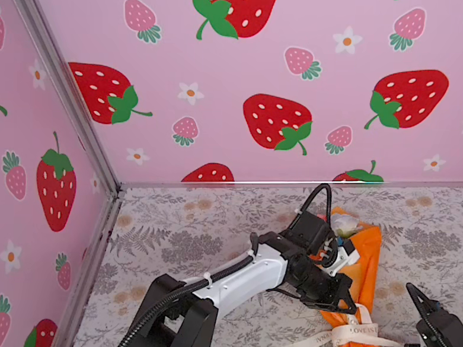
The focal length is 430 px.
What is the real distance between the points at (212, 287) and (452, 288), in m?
0.68
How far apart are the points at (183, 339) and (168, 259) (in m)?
0.61
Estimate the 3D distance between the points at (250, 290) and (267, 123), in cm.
61.9
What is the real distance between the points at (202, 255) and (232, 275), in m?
0.52
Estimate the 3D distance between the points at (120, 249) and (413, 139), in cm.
81.8
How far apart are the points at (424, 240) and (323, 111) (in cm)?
42.2
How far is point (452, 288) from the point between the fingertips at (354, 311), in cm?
29.9
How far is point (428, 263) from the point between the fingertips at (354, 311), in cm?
30.3
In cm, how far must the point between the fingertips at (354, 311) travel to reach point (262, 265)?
30.8
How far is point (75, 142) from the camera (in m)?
1.11
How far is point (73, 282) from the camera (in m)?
1.08
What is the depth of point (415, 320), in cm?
97.3
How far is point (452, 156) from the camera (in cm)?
121.8
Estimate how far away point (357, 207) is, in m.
1.20
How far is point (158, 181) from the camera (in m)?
1.28
